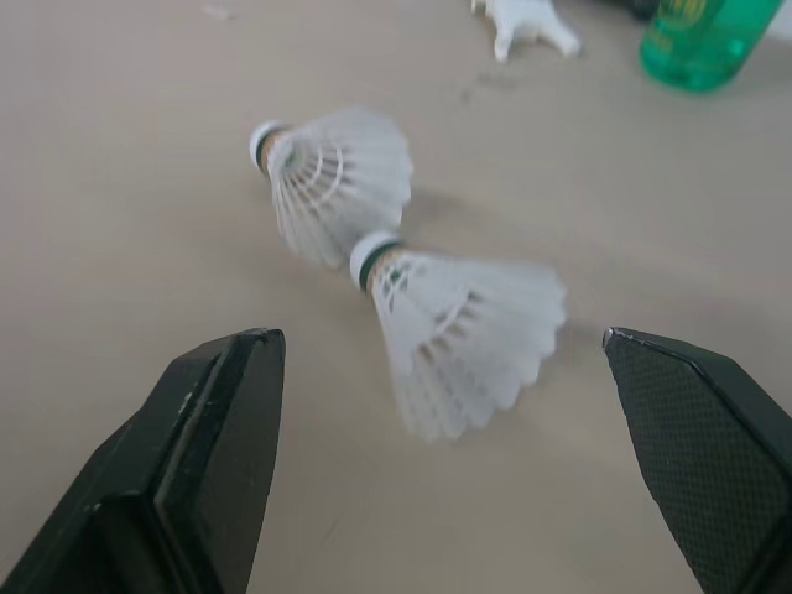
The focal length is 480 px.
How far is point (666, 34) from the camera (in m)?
0.320
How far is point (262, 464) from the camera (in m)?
0.080
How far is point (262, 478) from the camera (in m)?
0.079
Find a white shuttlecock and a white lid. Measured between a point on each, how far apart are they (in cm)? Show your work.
White shuttlecock: pixel (339, 170), depth: about 20.8 cm
White lid: pixel (375, 240), depth: about 19.6 cm
Gap in the image plane: about 3.6 cm
Depth gap = 20.8 - 19.6 = 1.2 cm
Total distance = sqrt(gap in the image plane^2 + depth gap^2) = sqrt(3.6^2 + 1.2^2) = 3.8 cm
